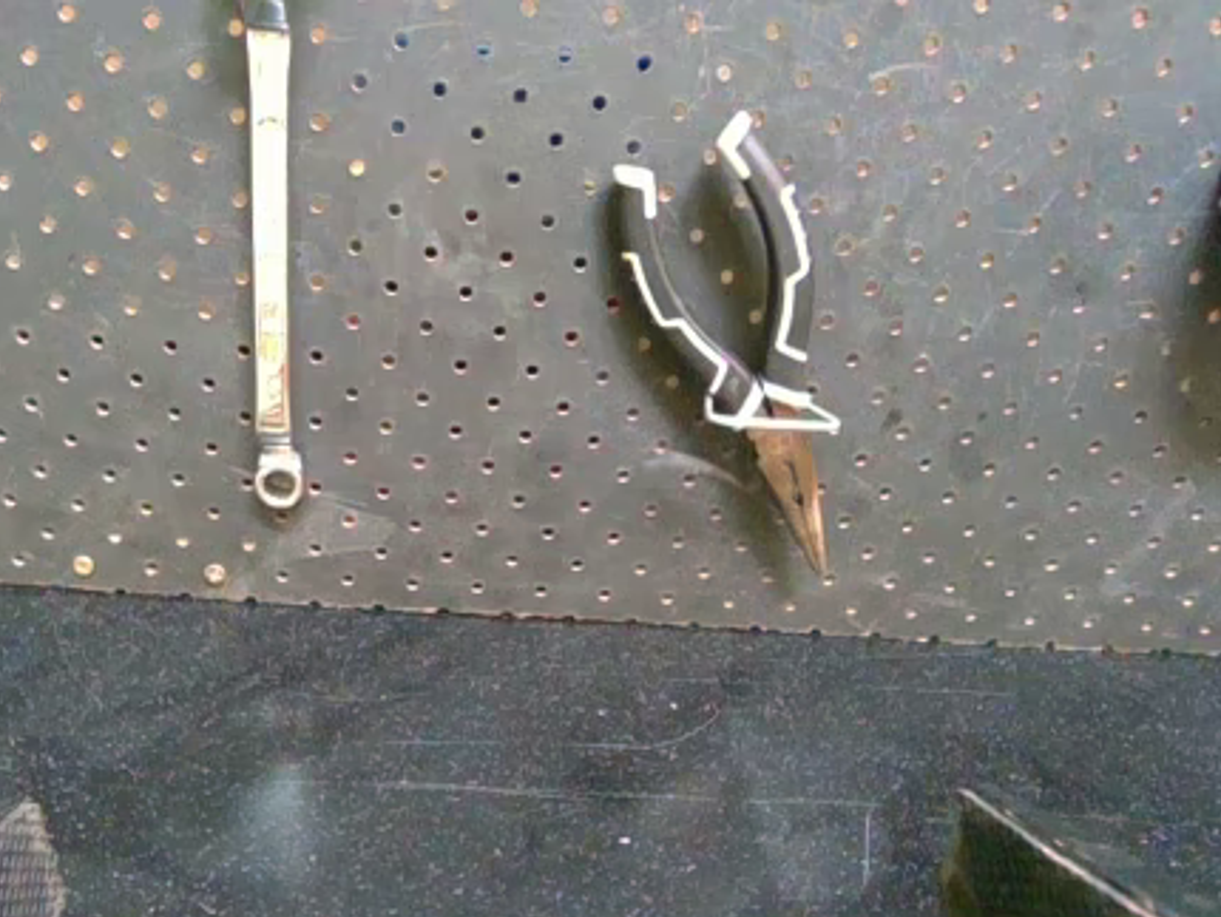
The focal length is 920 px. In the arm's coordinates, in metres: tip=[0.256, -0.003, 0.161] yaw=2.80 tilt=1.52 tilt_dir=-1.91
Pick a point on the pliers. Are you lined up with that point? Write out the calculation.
Pliers: at (756, 401)
Spot straight below the gripper: below the image
Gap right in the image ≈ 0.098 m
Gap up in the image ≈ 0.248 m
Image right, in the arm's axes = (cos(yaw), sin(yaw)) = (cos(2.80), sin(2.80)) = (-0.942, 0.335)
Image up, in the arm's axes = (-sin(yaw), cos(yaw)) = (-0.335, -0.942)
Move = gap right × image right + gap up × image up = 0.098 × (-0.942, 0.335) + 0.248 × (-0.335, -0.942) = (-0.175, -0.201) m
New position = tip + move = (0.256, -0.003) + (-0.175, -0.201) = (0.081, -0.204) m
Length of the move = √((-0.175)² + (-0.201)²) = 0.267 m
Lined up (within 0.02 m)? 0.267 ≥ 0.02, so no
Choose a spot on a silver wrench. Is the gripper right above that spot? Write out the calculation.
Silver wrench: at (271, 75)
Spot straight below the gripper: below the image
Gap right in the image ≈ -0.079 m
Gap up in the image ≈ 0.253 m
Image right, in the arm's axes = (cos(yaw), sin(yaw)) = (cos(2.80), sin(2.80)) = (-0.942, 0.335)
Image up, in the arm's axes = (-sin(yaw), cos(yaw)) = (-0.335, -0.942)
Move = gap right × image right + gap up × image up = -0.079 × (-0.942, 0.335) + 0.253 × (-0.335, -0.942) = (-0.010, -0.265) m
New position = tip + move = (0.256, -0.003) + (-0.010, -0.265) = (0.246, -0.268) m
Length of the move = √((-0.010)² + (-0.265)²) = 0.265 m
Lined up (within 0.02 m)? 0.265 ≥ 0.02, so no
